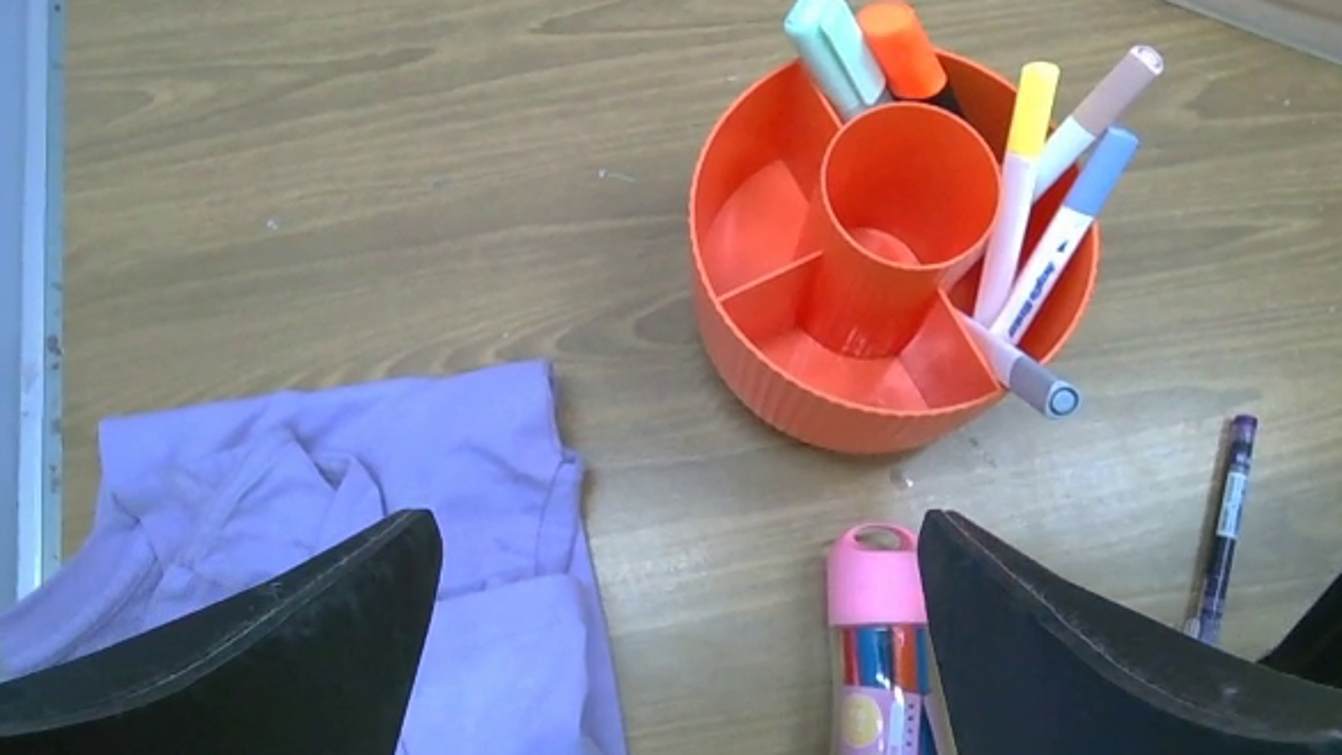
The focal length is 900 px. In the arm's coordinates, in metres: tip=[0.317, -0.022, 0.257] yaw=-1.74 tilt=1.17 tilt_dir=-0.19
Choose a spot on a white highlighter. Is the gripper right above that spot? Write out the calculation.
White highlighter: at (1113, 154)
Where the gripper would land: (679, 632)
Offset right in the picture ~ 0.149 m
Offset up in the picture ~ 0.152 m
Picture right, in the arm's axes = (cos(yaw), sin(yaw)) = (cos(-1.74), sin(-1.74)) = (-0.168, -0.986)
Picture up, in the arm's axes = (-sin(yaw), cos(yaw)) = (0.986, -0.168)
Move = offset right * picture right + offset up * picture up = 0.149 * (-0.168, -0.986) + 0.152 * (0.986, -0.168) = (0.125, -0.172) m
Target = tip + move = (0.317, -0.022) + (0.125, -0.172) = (0.442, -0.194) m
Distance to move = sqrt(0.125**2 + (-0.172)**2) = 0.213 m
Lined up (within 0.02 m)? 0.213 >= 0.02, so no
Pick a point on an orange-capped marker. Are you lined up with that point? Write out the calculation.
Orange-capped marker: at (888, 24)
Where the gripper would land: (679, 632)
Offset right in the picture ~ 0.072 m
Offset up in the picture ~ 0.200 m
Picture right, in the arm's axes = (cos(yaw), sin(yaw)) = (cos(-1.74), sin(-1.74)) = (-0.168, -0.986)
Picture up, in the arm's axes = (-sin(yaw), cos(yaw)) = (0.986, -0.168)
Move = offset right * picture right + offset up * picture up = 0.072 * (-0.168, -0.986) + 0.200 * (0.986, -0.168) = (0.185, -0.105) m
Target = tip + move = (0.317, -0.022) + (0.185, -0.105) = (0.502, -0.127) m
Distance to move = sqrt(0.185**2 + (-0.105)**2) = 0.213 m
Lined up (within 0.02 m)? 0.213 >= 0.02, so no
